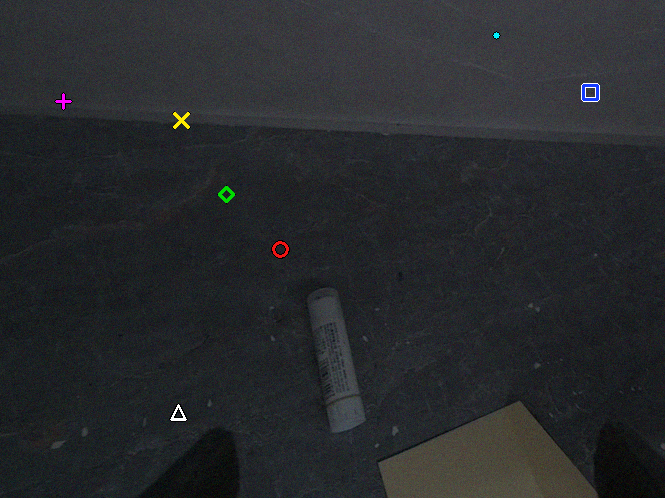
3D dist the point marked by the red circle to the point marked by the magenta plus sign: 10.1 in
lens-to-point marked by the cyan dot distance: 16.7 in
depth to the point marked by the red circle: 15.9 in
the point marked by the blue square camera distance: 19.4 in
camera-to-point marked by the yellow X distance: 18.5 in
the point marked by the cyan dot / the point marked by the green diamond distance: 12.4 in
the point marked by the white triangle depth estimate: 13.2 in
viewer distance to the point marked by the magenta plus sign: 18.4 in
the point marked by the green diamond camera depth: 16.9 in
